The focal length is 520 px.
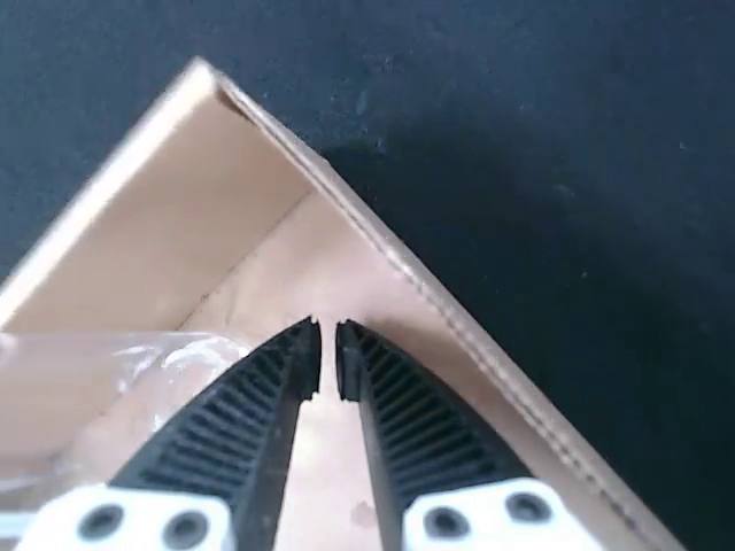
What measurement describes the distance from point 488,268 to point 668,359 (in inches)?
1.61

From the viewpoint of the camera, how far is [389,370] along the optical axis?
0.110 m

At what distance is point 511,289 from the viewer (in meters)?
0.120

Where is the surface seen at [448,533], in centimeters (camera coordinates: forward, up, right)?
(7.4, -3.7, 1.2)

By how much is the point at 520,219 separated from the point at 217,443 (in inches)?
3.15

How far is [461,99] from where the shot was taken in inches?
5.00

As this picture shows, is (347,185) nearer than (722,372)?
No

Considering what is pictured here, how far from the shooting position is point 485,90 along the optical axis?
0.125 metres

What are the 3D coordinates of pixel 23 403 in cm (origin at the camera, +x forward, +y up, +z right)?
(14.3, -3.6, -9.2)

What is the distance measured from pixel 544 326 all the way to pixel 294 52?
0.324 ft

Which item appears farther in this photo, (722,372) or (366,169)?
(366,169)

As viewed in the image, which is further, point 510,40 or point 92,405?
point 92,405

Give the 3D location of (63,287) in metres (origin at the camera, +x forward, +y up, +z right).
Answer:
(0.115, -0.004, -0.065)

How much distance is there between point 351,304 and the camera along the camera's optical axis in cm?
13.8

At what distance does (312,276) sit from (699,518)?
10.2 centimetres

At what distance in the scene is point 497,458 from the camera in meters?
0.089

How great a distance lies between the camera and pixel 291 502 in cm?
13.8

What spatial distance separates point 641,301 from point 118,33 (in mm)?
171

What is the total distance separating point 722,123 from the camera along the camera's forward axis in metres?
0.107

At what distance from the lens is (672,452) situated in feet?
0.350

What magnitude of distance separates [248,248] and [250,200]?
0.071 ft
